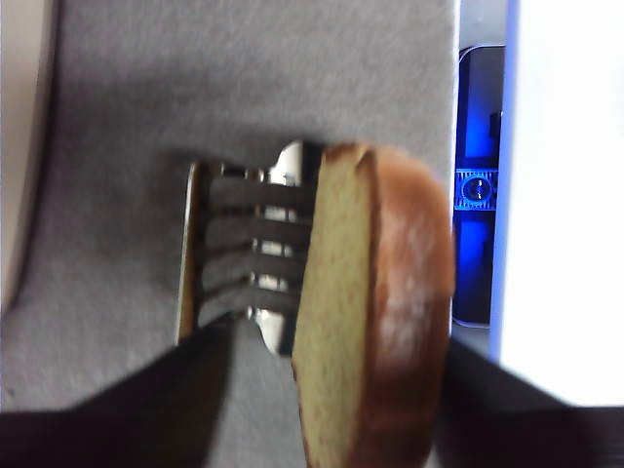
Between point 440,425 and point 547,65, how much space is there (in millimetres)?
183

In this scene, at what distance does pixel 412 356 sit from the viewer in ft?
0.279

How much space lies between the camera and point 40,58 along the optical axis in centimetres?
22.1

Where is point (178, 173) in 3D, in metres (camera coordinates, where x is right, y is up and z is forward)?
(-0.076, 0.033, 0.240)

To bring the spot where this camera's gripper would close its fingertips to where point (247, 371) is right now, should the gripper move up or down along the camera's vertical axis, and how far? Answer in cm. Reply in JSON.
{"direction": "down", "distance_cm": 4.6}

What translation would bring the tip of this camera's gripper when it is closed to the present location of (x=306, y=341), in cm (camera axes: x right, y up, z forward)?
(-0.5, -0.4, 1.4)

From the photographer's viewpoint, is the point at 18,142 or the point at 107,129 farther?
the point at 107,129

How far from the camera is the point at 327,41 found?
0.731 feet

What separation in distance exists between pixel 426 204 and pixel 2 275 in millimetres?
233

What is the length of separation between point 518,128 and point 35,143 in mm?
243

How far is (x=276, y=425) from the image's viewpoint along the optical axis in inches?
9.62

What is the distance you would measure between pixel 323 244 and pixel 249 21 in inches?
5.92

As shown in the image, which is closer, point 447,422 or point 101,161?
point 447,422

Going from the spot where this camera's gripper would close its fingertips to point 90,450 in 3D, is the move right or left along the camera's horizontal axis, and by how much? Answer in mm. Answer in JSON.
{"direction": "left", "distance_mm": 33}

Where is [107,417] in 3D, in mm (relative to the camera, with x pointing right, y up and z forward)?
(-32, -28, 68)

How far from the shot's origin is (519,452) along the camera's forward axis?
7.0 centimetres

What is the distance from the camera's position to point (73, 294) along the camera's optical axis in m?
0.255

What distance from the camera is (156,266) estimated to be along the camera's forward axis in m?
0.247

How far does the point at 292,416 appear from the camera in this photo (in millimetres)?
243

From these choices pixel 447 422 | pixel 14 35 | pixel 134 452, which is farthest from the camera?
pixel 14 35

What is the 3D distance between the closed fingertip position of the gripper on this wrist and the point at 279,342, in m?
0.121

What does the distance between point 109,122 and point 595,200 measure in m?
0.252

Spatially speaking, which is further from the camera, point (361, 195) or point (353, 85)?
point (353, 85)

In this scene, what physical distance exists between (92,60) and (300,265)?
158 mm

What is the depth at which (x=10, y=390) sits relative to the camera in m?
0.267

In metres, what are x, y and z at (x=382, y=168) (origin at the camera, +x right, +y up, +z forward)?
(0.014, 0.014, 0.095)

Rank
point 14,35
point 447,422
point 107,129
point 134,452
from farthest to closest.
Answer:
point 107,129 → point 14,35 → point 447,422 → point 134,452
